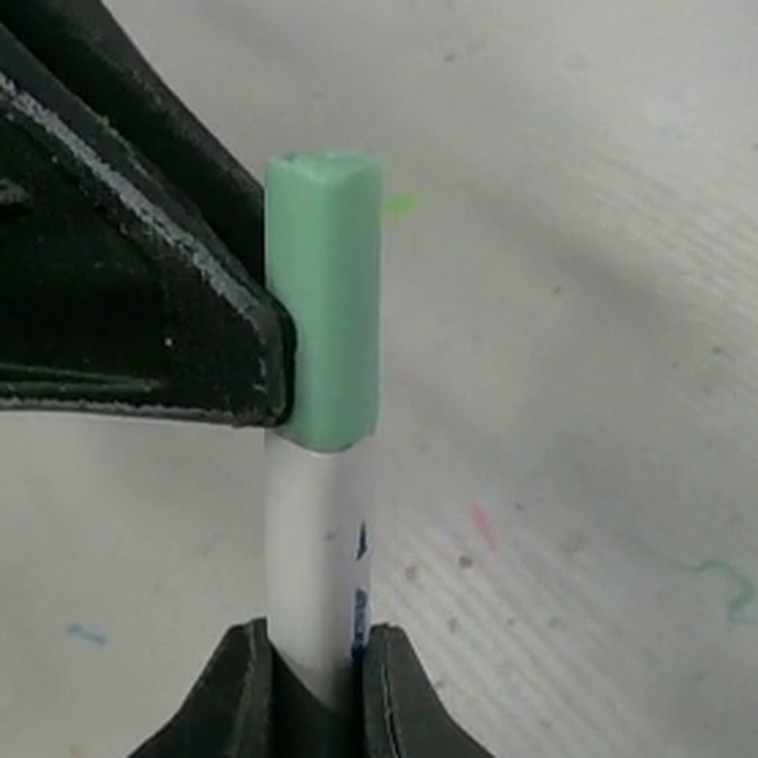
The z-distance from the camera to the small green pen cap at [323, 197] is 0.102 meters.
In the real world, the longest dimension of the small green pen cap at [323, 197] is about 0.030 meters.
